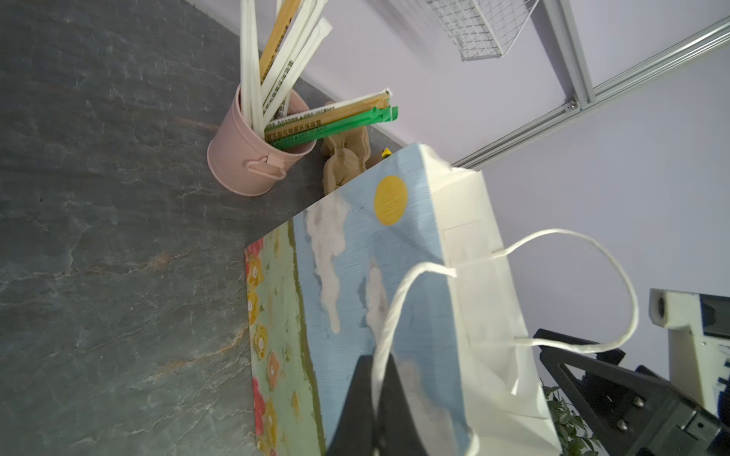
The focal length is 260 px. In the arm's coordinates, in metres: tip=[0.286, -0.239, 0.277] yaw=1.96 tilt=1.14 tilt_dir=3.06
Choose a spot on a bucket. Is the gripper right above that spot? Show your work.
Bucket: at (247, 163)
Where the gripper would land: (184, 372)
Error right in the picture ≈ -0.012 m, ignoring height (the point only appears right of the landing spot because of the viewpoint)
Error up in the picture ≈ 0.193 m
Picture right, in the arm's axes = (cos(yaw), sin(yaw)) = (cos(1.96), sin(1.96)) = (-0.379, 0.925)
Picture up, in the arm's axes = (-sin(yaw), cos(yaw)) = (-0.925, -0.379)
Move = error right × picture right + error up × picture up = -0.012 × (-0.379, 0.925) + 0.193 × (-0.925, -0.379) = (-0.174, -0.084) m
Target = tip + move = (0.286, -0.239) + (-0.174, -0.084) = (0.112, -0.323) m
Distance to move = √((-0.174)² + (-0.084)²) = 0.193 m
Lined up (within 0.02 m)? 0.193 ≥ 0.02, so no
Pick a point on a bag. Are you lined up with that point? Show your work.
Bag: at (328, 266)
Where the gripper would land: (184, 372)
Error right in the picture ≈ 0.033 m
Error up in the picture ≈ 0.064 m
Picture right, in the arm's axes = (cos(yaw), sin(yaw)) = (cos(1.96), sin(1.96)) = (-0.379, 0.925)
Picture up, in the arm's axes = (-sin(yaw), cos(yaw)) = (-0.925, -0.379)
Move = error right × picture right + error up × picture up = 0.033 × (-0.379, 0.925) + 0.064 × (-0.925, -0.379) = (-0.072, 0.006) m
Target = tip + move = (0.286, -0.239) + (-0.072, 0.006) = (0.214, -0.233) m
Distance to move = √((-0.072)² + 0.006²) = 0.072 m
Lined up (within 0.02 m)? 0.072 ≥ 0.02, so no
